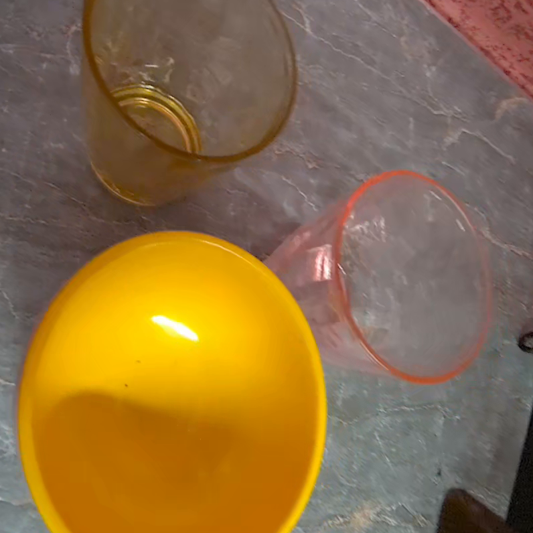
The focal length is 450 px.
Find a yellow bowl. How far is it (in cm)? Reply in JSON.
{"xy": [173, 398], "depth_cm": 20.2}
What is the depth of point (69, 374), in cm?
15.8
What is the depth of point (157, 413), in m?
0.20
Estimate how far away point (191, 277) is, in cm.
18.1
